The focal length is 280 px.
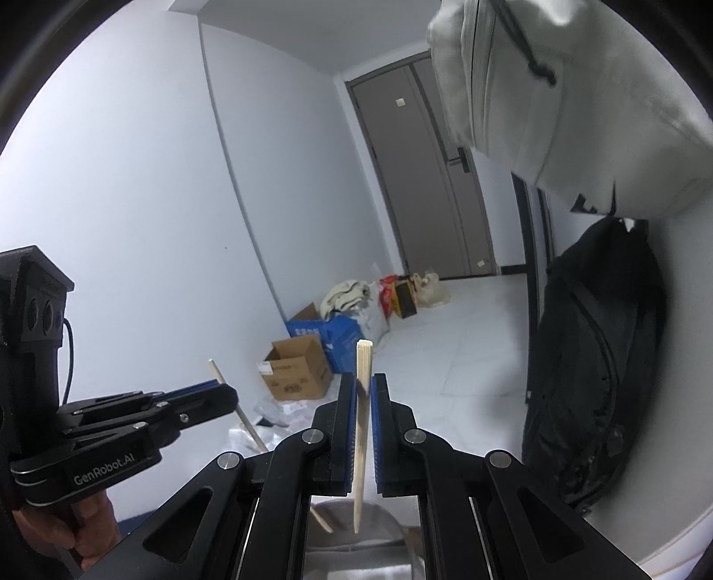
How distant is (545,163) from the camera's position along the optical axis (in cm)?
14.3

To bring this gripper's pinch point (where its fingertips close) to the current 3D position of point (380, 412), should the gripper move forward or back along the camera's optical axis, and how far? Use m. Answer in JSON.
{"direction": "back", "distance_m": 0.036}

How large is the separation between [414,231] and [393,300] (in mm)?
804

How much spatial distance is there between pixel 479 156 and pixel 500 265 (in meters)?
0.93

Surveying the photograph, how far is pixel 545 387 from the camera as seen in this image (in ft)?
1.01

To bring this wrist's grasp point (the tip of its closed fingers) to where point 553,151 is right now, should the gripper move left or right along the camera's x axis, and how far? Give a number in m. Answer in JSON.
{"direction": "right", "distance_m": 0.127}

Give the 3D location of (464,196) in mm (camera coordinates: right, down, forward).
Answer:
(812, -917, 1999)

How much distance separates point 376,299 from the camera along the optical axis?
162.0 centimetres

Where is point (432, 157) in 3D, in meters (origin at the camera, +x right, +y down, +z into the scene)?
(0.556, -1.239, 1.954)

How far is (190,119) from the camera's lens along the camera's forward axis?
0.85 meters

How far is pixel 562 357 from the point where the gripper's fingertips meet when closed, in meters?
0.25

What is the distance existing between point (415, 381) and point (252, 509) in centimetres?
126.3

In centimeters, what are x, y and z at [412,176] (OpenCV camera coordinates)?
(41.1, -113.1, 211.4)

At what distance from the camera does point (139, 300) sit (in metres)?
0.74

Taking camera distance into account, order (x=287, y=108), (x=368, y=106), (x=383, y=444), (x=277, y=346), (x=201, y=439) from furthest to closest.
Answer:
(x=368, y=106), (x=287, y=108), (x=277, y=346), (x=201, y=439), (x=383, y=444)

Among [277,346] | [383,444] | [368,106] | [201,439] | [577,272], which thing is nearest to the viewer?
[383,444]

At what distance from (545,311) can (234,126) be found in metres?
1.53

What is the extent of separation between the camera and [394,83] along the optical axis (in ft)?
5.69

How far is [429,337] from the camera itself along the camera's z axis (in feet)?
5.23

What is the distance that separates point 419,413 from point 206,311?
975mm

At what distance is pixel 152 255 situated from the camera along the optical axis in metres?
0.79

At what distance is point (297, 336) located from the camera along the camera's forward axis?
136.4cm

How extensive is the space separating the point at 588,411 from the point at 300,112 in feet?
6.84

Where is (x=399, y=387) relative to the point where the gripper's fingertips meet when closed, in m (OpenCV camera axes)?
(0.166, 0.332, 1.125)

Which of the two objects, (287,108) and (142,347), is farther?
(287,108)

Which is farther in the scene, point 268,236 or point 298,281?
point 298,281

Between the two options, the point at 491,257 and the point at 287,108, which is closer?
the point at 287,108
